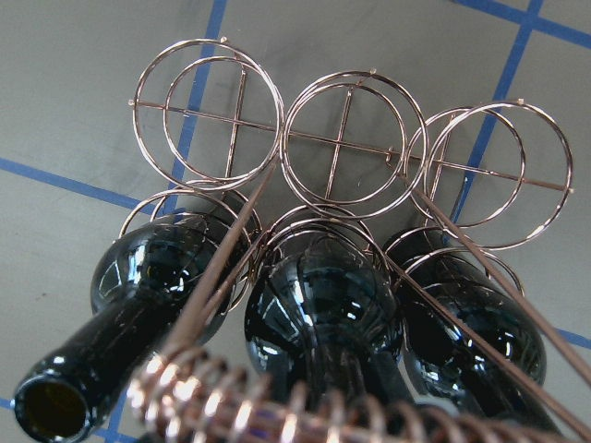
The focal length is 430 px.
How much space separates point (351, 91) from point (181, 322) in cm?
24.3

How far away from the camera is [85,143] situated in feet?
1.200

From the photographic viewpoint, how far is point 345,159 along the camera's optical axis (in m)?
0.361

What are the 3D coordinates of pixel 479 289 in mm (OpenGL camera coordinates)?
(100, -40, -240)

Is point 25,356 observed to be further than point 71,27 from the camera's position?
Yes

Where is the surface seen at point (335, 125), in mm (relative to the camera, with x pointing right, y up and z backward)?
(29, 77, -355)

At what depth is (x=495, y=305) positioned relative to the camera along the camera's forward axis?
0.225 meters

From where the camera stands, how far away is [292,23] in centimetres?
34.0

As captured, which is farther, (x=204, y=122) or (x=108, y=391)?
(x=204, y=122)

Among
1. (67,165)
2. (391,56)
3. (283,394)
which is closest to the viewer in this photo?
(283,394)

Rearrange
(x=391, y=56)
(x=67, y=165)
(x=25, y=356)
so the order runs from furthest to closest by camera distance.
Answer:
(x=25, y=356), (x=67, y=165), (x=391, y=56)

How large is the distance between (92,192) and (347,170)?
0.224 meters

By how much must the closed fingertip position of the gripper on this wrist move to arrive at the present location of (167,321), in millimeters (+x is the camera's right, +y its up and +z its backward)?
(-70, 15, -29)

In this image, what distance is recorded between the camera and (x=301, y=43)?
343mm

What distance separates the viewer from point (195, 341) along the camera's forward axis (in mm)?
174

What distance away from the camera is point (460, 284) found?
246mm

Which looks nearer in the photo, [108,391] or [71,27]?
[108,391]

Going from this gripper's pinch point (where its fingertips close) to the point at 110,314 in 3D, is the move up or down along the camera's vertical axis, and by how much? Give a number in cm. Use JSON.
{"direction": "up", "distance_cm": 2.2}

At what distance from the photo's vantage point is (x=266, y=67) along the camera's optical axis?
0.348 metres

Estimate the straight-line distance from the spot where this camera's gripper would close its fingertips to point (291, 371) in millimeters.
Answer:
25

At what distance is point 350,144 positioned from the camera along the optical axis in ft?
1.165

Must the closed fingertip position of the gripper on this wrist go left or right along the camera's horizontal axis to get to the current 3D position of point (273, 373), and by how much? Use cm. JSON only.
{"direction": "left", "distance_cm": 2.0}

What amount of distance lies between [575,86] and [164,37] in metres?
0.336

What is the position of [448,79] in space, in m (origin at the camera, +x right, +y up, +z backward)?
(0.119, 0.113, -0.346)

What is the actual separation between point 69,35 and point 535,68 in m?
0.379

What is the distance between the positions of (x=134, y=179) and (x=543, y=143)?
0.348 meters
